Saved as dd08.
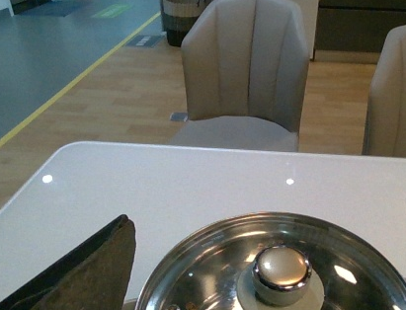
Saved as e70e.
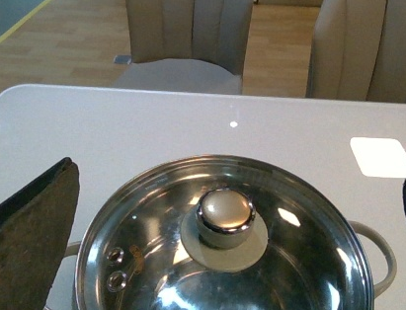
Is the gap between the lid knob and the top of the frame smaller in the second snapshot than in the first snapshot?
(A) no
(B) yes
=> (B)
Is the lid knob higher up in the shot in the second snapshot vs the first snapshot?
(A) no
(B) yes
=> (B)
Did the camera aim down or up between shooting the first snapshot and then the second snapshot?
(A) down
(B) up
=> (A)
